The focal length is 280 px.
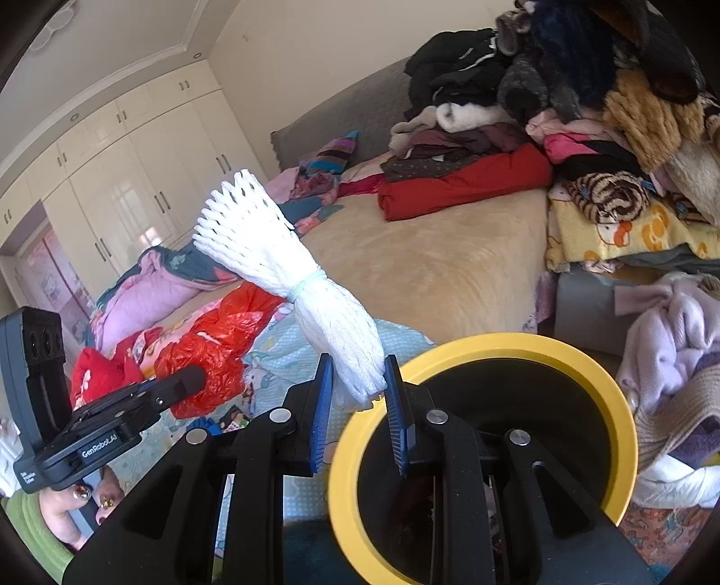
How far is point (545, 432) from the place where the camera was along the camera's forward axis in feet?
0.771

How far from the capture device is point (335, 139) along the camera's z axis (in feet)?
5.054

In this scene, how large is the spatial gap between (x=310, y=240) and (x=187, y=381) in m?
0.862

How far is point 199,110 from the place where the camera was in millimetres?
2208

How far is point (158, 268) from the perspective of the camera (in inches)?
45.27

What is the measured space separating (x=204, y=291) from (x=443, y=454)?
1270mm

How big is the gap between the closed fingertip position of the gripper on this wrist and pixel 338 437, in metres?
0.202

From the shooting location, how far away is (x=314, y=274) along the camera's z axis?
0.453 feet

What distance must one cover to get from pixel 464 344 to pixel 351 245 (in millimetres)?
540

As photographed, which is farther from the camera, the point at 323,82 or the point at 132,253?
the point at 132,253

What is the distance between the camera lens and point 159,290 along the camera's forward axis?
108.2 centimetres

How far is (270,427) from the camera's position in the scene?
72 mm

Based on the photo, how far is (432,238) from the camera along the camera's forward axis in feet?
1.915

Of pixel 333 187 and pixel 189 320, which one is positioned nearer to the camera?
pixel 189 320

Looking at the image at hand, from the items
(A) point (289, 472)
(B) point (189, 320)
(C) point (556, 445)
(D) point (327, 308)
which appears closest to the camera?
(A) point (289, 472)

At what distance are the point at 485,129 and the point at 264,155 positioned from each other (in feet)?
8.962

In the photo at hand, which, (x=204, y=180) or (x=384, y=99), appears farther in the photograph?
(x=204, y=180)

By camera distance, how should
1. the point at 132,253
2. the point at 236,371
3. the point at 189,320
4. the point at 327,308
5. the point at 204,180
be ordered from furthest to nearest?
the point at 204,180, the point at 132,253, the point at 189,320, the point at 236,371, the point at 327,308

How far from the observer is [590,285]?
0.497m

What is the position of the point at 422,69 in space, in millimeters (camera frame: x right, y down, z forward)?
(238, -837, 753)

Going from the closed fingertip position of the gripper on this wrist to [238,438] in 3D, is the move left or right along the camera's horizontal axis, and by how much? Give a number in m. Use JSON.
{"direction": "left", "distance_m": 0.038}

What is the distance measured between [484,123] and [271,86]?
2231mm

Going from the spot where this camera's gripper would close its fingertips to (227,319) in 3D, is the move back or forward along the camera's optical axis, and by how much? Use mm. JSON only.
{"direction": "forward", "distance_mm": 56}

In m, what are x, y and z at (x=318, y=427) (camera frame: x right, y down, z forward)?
(-0.012, 0.042, 0.079)

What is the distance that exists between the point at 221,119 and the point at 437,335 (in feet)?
11.000

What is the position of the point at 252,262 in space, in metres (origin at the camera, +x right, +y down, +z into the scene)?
(-0.055, -0.017, 0.136)

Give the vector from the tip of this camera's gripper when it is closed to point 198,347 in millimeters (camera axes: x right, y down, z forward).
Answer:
(-111, 0, 36)
